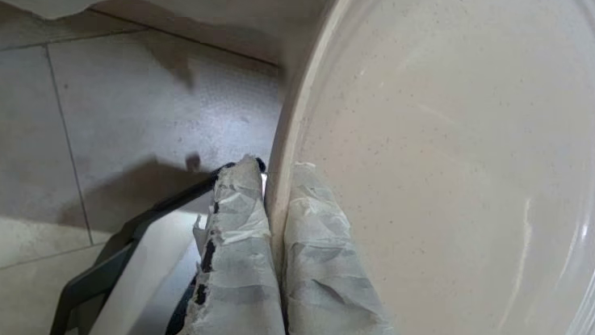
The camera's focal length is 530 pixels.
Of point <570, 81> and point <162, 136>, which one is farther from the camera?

point <162, 136>

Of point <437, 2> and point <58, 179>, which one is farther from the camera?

point <58, 179>

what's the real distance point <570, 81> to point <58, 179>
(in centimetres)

76.1

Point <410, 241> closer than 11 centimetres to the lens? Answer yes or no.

no

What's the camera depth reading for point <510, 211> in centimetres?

20.0

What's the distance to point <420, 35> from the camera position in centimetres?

17.4

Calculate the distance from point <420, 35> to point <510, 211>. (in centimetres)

7.4

